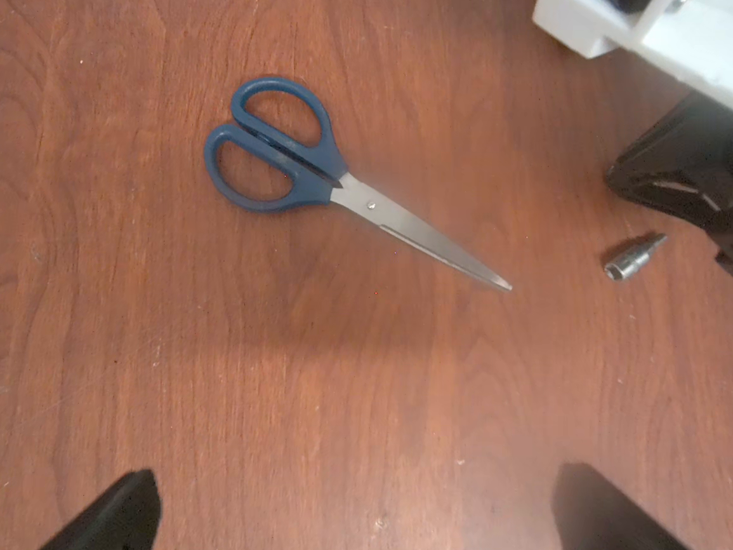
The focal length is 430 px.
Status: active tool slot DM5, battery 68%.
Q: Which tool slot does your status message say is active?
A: The active tool slot is DM5.
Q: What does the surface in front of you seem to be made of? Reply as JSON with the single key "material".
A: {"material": "wood"}
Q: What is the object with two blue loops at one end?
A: A pair of scissors
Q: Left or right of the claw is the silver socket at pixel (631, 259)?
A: From what I can see, right.
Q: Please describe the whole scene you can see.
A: A pair of scissors with blue handles lies closed on a reddish-brown wood-grain surface, with a small silver metal piece to its right. Part of a white object and a black object show at the upper right. Two dark, blurry gripper tips are visible at the bottom corners.
